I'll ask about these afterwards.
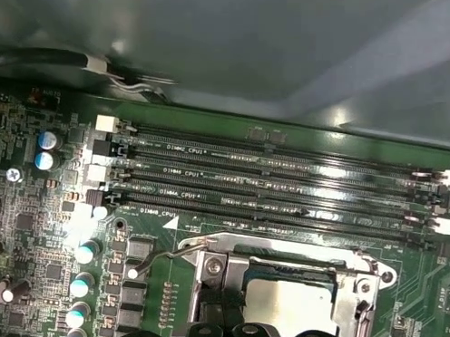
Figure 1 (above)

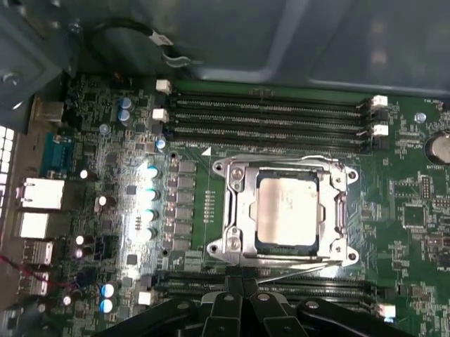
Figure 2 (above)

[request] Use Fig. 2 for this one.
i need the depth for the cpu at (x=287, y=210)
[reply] Around 18.6 cm.
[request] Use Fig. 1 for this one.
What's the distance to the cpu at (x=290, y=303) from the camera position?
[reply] Around 16.3 cm.
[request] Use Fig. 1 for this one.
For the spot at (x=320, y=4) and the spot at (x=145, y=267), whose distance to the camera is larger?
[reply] The spot at (x=145, y=267).
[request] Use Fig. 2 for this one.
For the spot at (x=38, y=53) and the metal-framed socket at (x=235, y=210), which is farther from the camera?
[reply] The metal-framed socket at (x=235, y=210).
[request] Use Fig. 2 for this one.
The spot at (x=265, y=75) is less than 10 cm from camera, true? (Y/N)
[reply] N.
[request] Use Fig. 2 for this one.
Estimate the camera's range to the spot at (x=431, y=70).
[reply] Around 17.6 cm.
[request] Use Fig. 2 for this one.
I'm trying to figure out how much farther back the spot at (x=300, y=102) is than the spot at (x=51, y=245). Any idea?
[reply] Around 3.1 cm.
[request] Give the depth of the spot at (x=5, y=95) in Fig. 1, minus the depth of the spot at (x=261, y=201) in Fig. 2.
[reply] -3.2 cm.
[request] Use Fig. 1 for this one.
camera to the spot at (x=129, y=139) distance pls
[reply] Around 15.5 cm.
